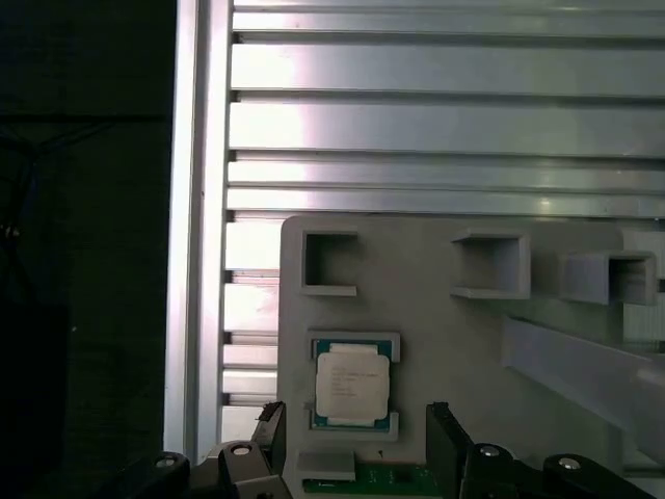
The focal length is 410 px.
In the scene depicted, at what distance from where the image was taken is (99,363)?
1103 mm

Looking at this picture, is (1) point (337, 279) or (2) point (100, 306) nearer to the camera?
(1) point (337, 279)

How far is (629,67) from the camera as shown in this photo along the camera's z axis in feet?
0.874

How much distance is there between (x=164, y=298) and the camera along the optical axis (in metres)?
1.103

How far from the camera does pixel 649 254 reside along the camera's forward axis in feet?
0.719

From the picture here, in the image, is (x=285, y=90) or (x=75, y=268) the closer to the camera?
(x=285, y=90)

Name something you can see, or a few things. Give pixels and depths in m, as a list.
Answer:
- green board strip (364, 481): 0.239 m

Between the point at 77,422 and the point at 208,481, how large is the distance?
1260mm

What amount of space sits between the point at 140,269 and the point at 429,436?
1113 millimetres

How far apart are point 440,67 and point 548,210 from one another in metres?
0.117

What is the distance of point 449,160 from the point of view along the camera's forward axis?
0.884ft

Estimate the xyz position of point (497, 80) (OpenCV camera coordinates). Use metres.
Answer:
(0.109, -0.115, 0.268)

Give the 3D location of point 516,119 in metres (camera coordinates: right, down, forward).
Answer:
(0.122, -0.089, 0.268)

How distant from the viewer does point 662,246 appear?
0.867 ft

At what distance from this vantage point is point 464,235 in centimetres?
23.5

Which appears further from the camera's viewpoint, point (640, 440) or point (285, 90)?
point (285, 90)

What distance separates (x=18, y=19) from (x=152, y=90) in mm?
443

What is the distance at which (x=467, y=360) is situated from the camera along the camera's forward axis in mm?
259
